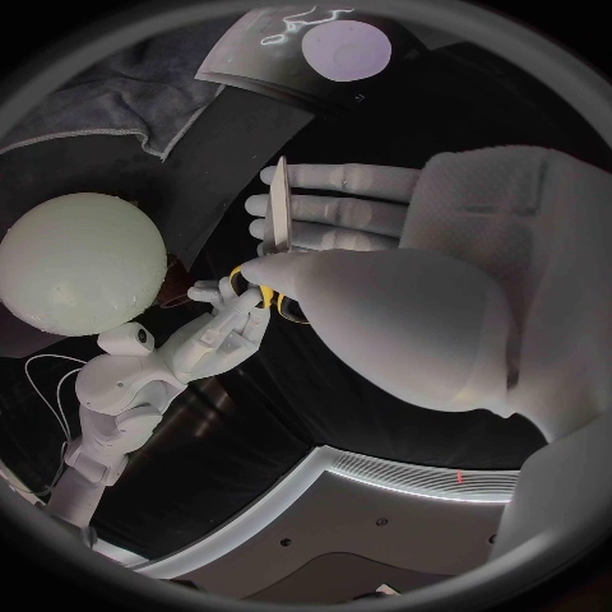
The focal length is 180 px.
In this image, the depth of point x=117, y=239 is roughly 121 mm.
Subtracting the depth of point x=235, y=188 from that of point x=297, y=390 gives 745 mm.
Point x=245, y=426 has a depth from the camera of 1009 mm.
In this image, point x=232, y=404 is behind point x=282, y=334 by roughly 181 mm.
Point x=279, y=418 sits 1158 mm from the camera.
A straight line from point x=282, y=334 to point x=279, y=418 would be 790 mm long.
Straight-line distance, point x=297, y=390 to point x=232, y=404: 394 mm.
